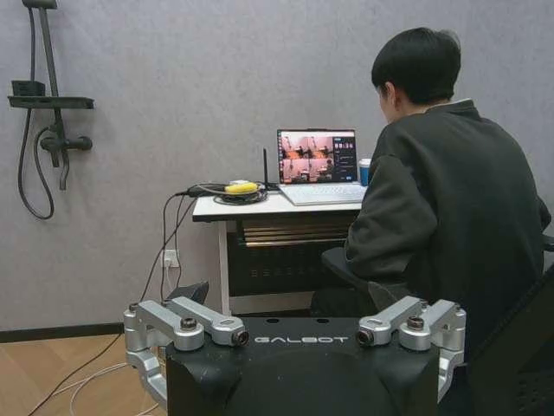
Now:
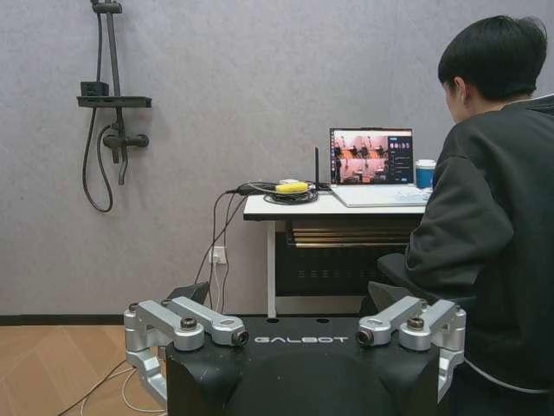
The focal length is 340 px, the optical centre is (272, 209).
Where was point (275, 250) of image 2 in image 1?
[228, 251]
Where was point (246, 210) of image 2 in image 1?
[196, 211]
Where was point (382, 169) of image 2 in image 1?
[325, 168]
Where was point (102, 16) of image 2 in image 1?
[34, 11]
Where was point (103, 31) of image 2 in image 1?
[36, 27]
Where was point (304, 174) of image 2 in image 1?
[253, 175]
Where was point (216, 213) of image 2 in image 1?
[166, 216]
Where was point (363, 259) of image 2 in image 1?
[313, 256]
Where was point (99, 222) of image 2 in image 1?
[39, 230]
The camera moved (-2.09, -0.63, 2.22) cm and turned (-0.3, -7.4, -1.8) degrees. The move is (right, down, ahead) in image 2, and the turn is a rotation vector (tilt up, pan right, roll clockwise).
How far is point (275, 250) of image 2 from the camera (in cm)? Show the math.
Match in image 1: (228, 251)
Lens distortion: small
With the camera's turn undone = (228, 251) rotated by (0.3, 7.4, 1.8) degrees = (271, 248)
Disparity in x = 271 − 275 = -4 px, too small to triangulate
Estimated depth ≈ 142.8 cm
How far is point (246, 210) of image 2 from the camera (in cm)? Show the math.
Match in image 1: (196, 211)
Lens distortion: small
With the camera's turn undone = (196, 211) rotated by (0.3, 7.4, 1.8) degrees = (241, 208)
Disparity in x = 241 − 246 = -5 px, too small to triangulate
Estimated depth ≈ 109.0 cm
